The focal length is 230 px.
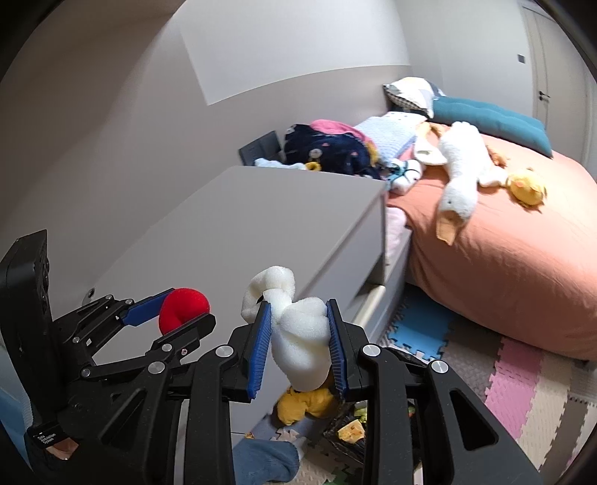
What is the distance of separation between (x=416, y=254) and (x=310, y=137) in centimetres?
56.4

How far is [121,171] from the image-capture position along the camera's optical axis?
0.428m

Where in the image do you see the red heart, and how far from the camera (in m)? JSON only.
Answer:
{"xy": [182, 307], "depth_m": 0.155}

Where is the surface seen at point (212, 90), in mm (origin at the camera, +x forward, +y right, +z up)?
(533, -259, 486)

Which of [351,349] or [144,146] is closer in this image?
[351,349]

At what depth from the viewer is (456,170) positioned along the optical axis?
0.716 metres

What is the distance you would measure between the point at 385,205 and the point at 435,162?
2.072 ft

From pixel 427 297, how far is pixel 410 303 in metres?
0.090

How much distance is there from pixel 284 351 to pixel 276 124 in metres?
0.845

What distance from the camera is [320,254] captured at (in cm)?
31.4

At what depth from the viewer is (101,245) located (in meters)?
0.439

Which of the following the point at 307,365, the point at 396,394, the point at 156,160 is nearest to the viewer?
the point at 396,394

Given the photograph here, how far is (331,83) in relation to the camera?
2.979ft

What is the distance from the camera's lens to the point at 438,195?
749 mm

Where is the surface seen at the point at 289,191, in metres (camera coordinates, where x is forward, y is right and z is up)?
(0.463, -0.019, 0.122)

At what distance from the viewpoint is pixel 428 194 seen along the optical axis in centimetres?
77.1

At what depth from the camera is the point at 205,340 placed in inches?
10.11

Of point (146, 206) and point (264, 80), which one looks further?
point (264, 80)
